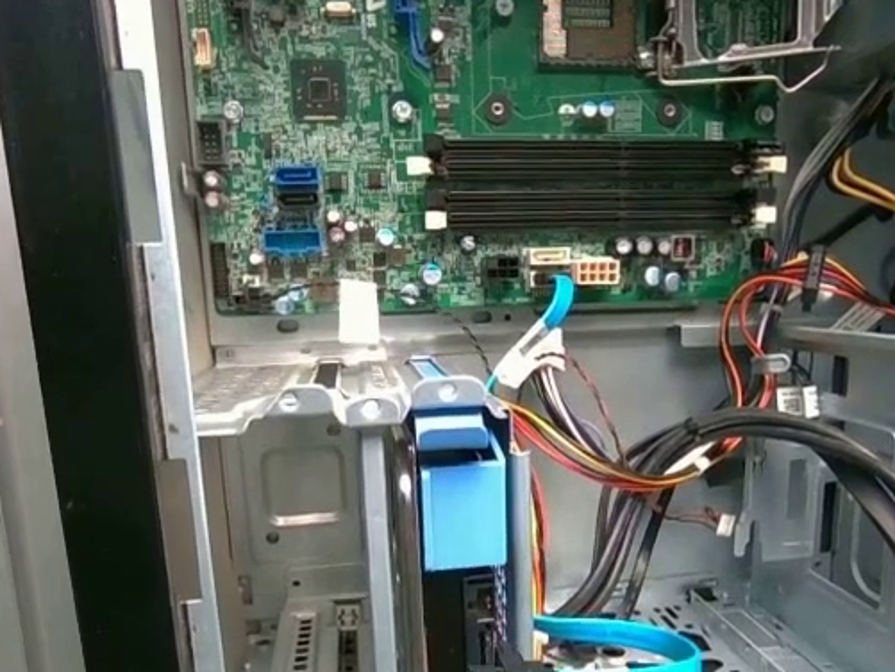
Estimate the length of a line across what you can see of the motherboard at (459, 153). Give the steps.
True span ≈ 23.7 cm
Opposite edges: (195, 153), (769, 153)
Span in the image = 769 − 195 = 574 px
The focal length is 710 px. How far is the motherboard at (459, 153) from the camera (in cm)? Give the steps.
Depth = focal length × true span / span in the image = 710 × 23.7 / 574 = 29.3 cm
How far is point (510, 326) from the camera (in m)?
0.321
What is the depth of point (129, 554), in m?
0.145
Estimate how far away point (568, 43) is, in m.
0.292
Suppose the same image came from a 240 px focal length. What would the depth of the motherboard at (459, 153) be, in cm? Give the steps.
Depth = focal length × true span / span in the image = 240 × 23.7 / 574 = 9.9 cm
